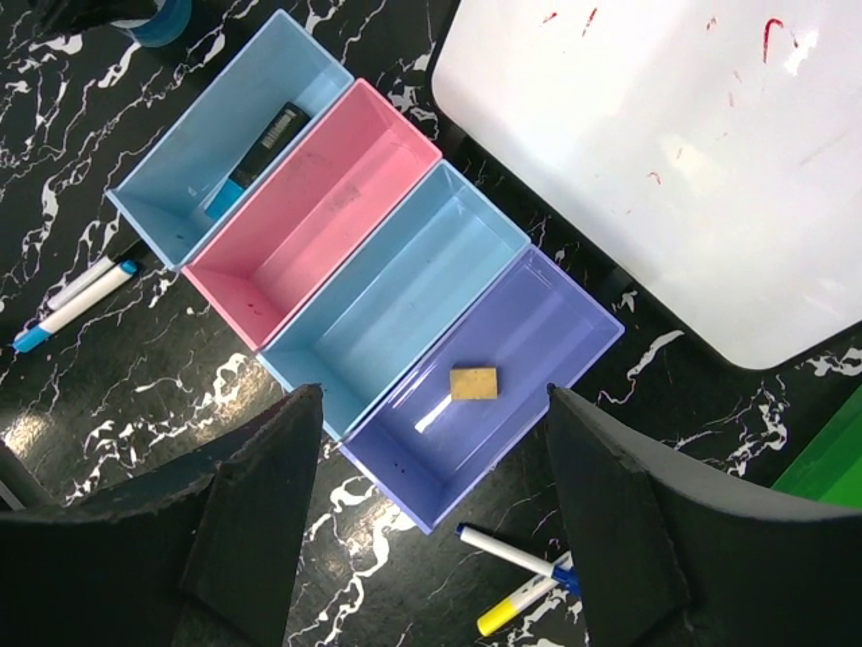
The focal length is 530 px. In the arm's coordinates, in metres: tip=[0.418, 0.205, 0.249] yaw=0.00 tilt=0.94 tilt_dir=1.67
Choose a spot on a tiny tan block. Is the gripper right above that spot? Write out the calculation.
Tiny tan block: pixel (472, 383)
Going straight down, the gripper lands at: (474, 376)
Gap right in the picture ≈ -0.002 m
Gap up in the picture ≈ -0.004 m
Picture right, in the arm's axes = (cos(yaw), sin(yaw)) = (cos(0.00), sin(0.00)) = (1.000, 0.000)
Picture up, in the arm's axes = (-sin(yaw), cos(yaw)) = (0.000, 1.000)
Move = gap right × picture right + gap up × picture up = -0.002 × (1.000, 0.000) + (-0.004) × (0.000, 1.000) = (-0.002, -0.004) m
Target = tip + move = (0.418, 0.205) + (-0.002, -0.004) = (0.416, 0.201) m
Distance to move = √((-0.002)² + (-0.004)²) = 0.004 m
Lined up (within 0.02 m)? 0.004 < 0.02, so yes
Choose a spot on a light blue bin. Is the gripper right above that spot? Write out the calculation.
Light blue bin: pixel (441, 248)
Going straight down, the gripper lands at: (474, 376)
Gap right in the picture ≈ -0.024 m
Gap up in the picture ≈ 0.093 m
Picture right, in the arm's axes = (cos(yaw), sin(yaw)) = (cos(0.00), sin(0.00)) = (1.000, 0.000)
Picture up, in the arm's axes = (-sin(yaw), cos(yaw)) = (0.000, 1.000)
Move = gap right × picture right + gap up × picture up = -0.024 × (1.000, 0.000) + 0.093 × (0.000, 1.000) = (-0.024, 0.093) m
Target = tip + move = (0.418, 0.205) + (-0.024, 0.093) = (0.394, 0.298) m
Distance to move = √((-0.024)² + 0.093²) = 0.096 m
Lined up (within 0.02 m)? 0.096 ≥ 0.02, so no
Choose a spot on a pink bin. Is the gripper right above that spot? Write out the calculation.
Pink bin: pixel (333, 189)
Going straight down, the gripper lands at: (474, 376)
Gap right in the picture ≈ -0.105 m
Gap up in the picture ≈ 0.140 m
Picture right, in the arm's axes = (cos(yaw), sin(yaw)) = (cos(0.00), sin(0.00)) = (1.000, 0.000)
Picture up, in the arm's axes = (-sin(yaw), cos(yaw)) = (0.000, 1.000)
Move = gap right × picture right + gap up × picture up = -0.105 × (1.000, 0.000) + 0.140 × (0.000, 1.000) = (-0.105, 0.140) m
Target = tip + move = (0.418, 0.205) + (-0.105, 0.140) = (0.313, 0.345) m
Distance to move = √((-0.105)² + 0.140²) = 0.175 m
Lined up (within 0.02 m)? 0.175 ≥ 0.02, so no
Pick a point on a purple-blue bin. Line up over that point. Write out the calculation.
Purple-blue bin: pixel (423, 445)
Going straight down, the gripper lands at: (474, 376)
Gap right in the picture ≈ -0.038 m
Gap up in the picture ≈ -0.050 m
Picture right, in the arm's axes = (cos(yaw), sin(yaw)) = (cos(0.00), sin(0.00)) = (1.000, 0.000)
Picture up, in the arm's axes = (-sin(yaw), cos(yaw)) = (0.000, 1.000)
Move = gap right × picture right + gap up × picture up = -0.038 × (1.000, 0.000) + (-0.050) × (0.000, 1.000) = (-0.038, -0.050) m
Target = tip + move = (0.418, 0.205) + (-0.038, -0.050) = (0.380, 0.155) m
Distance to move = √((-0.038)² + (-0.050)²) = 0.063 m
Lined up before the move (within 0.02 m)? 0.063 ≥ 0.02, so no
